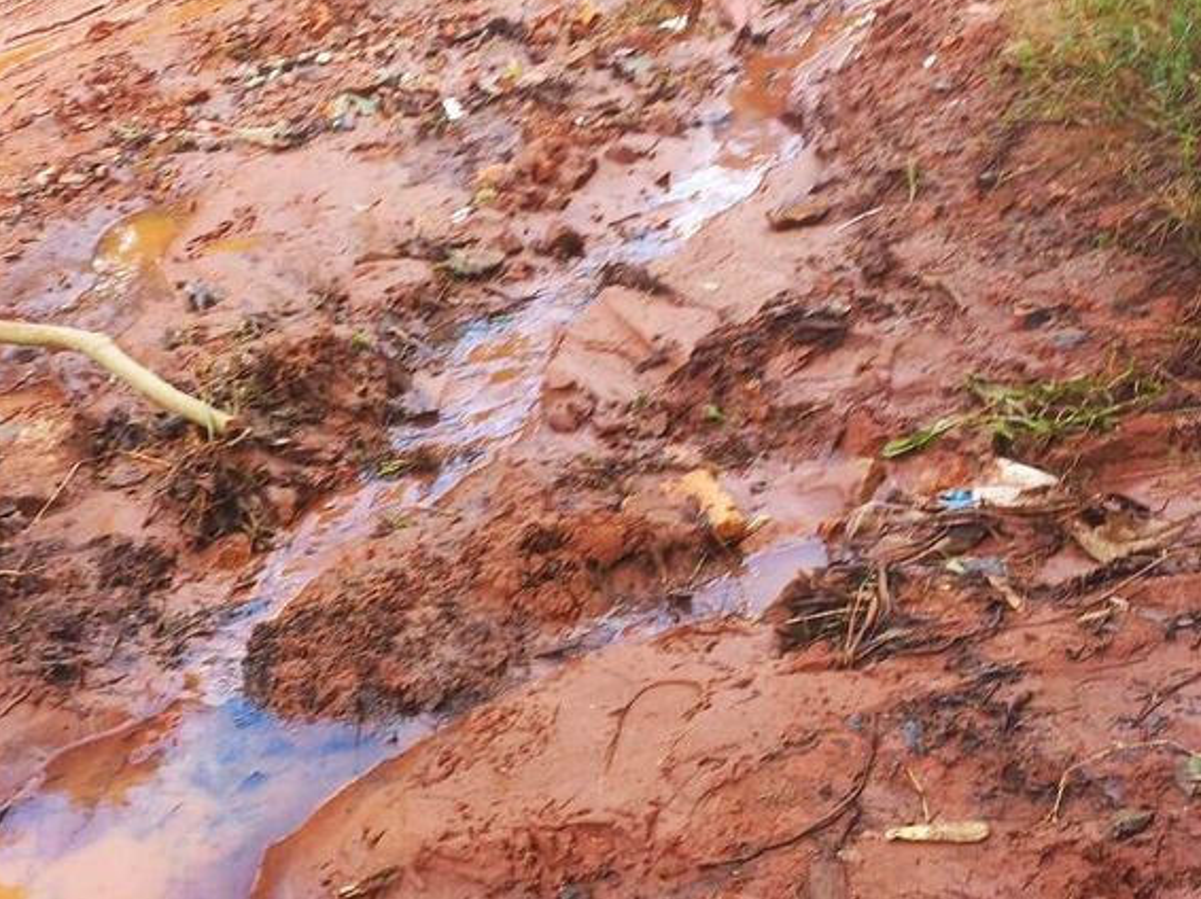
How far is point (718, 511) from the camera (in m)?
3.35
